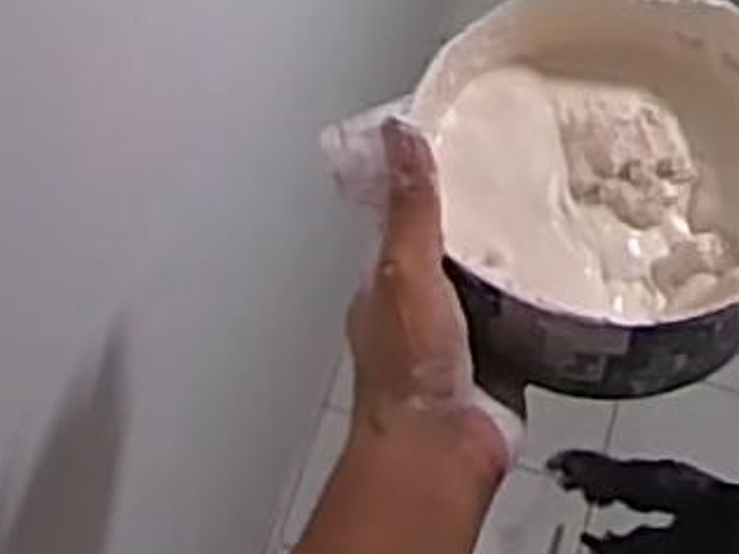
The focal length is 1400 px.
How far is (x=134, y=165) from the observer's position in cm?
76.6

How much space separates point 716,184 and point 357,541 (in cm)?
24.0

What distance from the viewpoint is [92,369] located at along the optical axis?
2.503 ft

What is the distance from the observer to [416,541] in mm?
527

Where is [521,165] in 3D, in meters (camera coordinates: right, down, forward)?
(0.070, -0.051, 0.638)

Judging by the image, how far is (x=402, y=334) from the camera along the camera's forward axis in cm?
54.2

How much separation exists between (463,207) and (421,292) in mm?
91

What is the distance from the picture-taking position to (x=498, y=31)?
0.636 metres

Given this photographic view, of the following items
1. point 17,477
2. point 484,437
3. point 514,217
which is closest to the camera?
point 484,437

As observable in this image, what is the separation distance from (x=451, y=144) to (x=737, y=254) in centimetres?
13.7

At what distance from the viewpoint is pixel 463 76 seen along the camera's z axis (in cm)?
64.1

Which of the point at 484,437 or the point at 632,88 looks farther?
the point at 632,88

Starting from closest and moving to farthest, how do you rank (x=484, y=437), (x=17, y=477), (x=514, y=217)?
(x=484, y=437) → (x=514, y=217) → (x=17, y=477)

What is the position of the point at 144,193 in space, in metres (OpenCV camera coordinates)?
(-0.124, -0.046, 0.778)

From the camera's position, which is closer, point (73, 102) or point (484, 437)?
point (484, 437)

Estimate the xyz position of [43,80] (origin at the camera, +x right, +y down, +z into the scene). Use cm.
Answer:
(-15.7, -9.4, 67.7)

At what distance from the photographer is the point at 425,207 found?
54.9 centimetres

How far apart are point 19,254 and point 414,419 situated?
0.232 metres

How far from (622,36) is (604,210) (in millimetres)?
83

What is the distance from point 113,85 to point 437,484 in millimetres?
315

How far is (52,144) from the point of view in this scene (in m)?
0.686

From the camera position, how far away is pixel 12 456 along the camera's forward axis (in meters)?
0.680
